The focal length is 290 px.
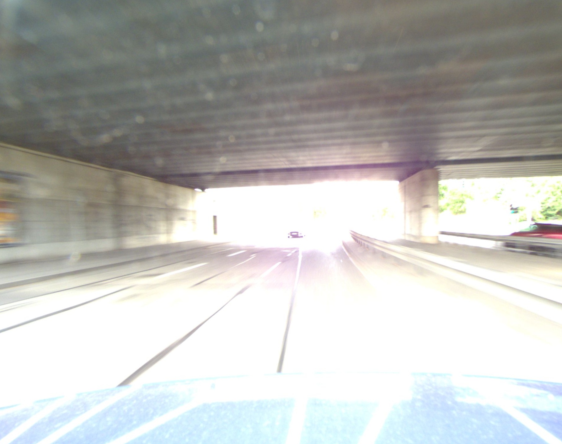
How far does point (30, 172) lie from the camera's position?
43.8ft

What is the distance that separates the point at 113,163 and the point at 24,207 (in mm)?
5207

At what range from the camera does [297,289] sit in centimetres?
733

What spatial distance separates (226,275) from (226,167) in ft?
32.2

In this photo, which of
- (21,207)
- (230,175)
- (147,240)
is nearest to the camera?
(21,207)

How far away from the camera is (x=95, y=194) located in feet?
54.3

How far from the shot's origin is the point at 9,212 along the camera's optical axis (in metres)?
12.5

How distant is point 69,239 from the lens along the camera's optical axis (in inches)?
592

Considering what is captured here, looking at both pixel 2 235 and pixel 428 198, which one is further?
pixel 428 198

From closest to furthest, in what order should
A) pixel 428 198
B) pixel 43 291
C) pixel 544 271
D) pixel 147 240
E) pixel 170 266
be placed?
pixel 544 271, pixel 43 291, pixel 170 266, pixel 428 198, pixel 147 240

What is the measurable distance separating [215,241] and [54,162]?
14271mm

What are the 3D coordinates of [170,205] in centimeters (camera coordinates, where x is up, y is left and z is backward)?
(125, 854, -2356)

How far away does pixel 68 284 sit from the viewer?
9599 millimetres

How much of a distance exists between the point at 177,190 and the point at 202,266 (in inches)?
548

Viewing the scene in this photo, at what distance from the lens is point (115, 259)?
14532mm

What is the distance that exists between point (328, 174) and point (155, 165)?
1236 centimetres

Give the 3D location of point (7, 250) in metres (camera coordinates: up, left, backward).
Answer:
(-1.16, 10.64, -12.40)

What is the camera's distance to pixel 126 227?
18.8m

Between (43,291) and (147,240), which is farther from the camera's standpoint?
(147,240)

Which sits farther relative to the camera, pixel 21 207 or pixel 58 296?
pixel 21 207

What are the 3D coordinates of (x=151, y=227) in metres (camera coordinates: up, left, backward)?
(-0.46, 8.96, -21.22)

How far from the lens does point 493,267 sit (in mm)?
8134

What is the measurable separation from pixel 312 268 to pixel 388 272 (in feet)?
9.56
